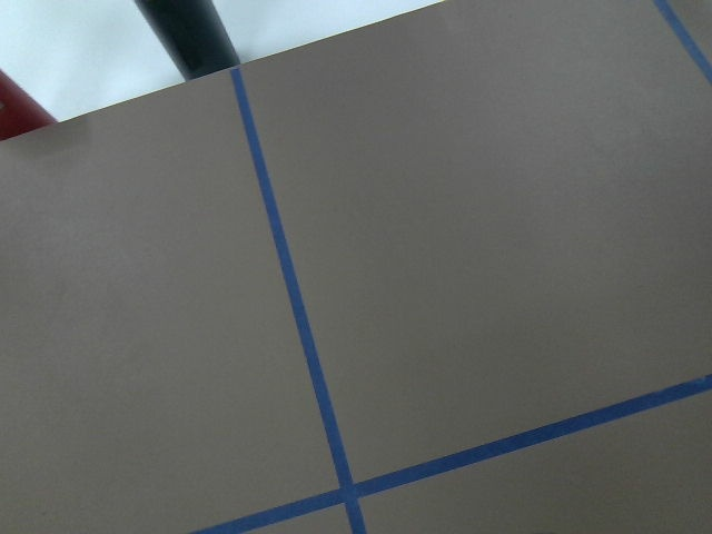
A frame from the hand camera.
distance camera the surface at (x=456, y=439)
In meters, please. 0.375 m
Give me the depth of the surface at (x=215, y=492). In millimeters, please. 381 mm
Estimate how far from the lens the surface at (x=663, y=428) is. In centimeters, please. 36.3 cm
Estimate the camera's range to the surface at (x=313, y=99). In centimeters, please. 48.2 cm
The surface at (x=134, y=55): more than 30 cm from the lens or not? Yes
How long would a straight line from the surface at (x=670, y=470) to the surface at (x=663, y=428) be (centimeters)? 2.7 cm
